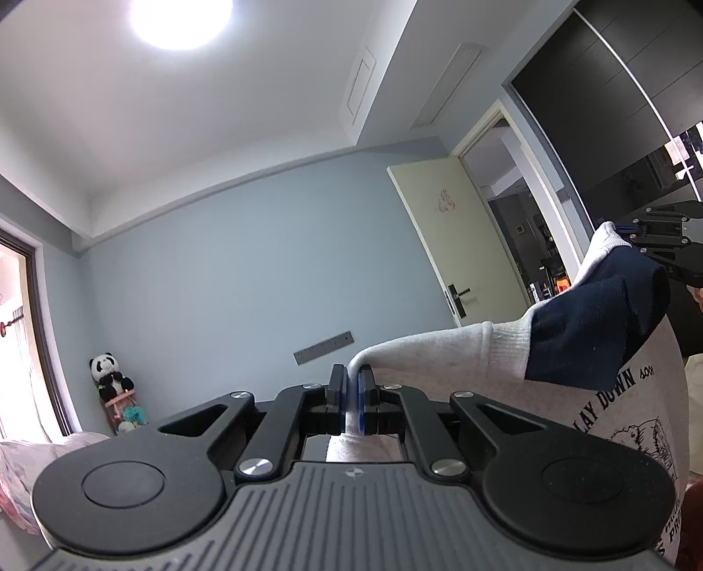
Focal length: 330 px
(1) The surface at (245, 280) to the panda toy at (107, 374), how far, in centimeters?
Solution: Approximately 120 centimeters.
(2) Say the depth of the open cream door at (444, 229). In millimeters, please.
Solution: That's 2455 millimeters.
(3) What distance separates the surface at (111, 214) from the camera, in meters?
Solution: I'd estimate 1.97 meters.
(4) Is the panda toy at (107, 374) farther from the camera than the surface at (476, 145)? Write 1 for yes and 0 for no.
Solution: 0
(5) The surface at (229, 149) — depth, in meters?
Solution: Close to 2.29 meters.
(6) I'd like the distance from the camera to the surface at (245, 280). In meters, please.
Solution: Somewhere near 2.17 meters.
